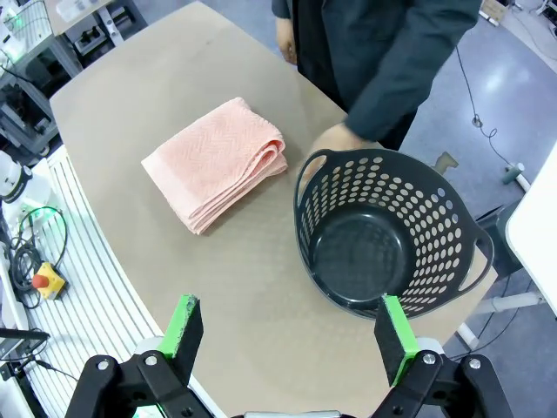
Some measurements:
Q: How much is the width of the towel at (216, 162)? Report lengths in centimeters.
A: Best guess: 25 cm.
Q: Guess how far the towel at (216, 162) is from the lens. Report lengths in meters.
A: Roughly 0.60 m from the viewpoint.
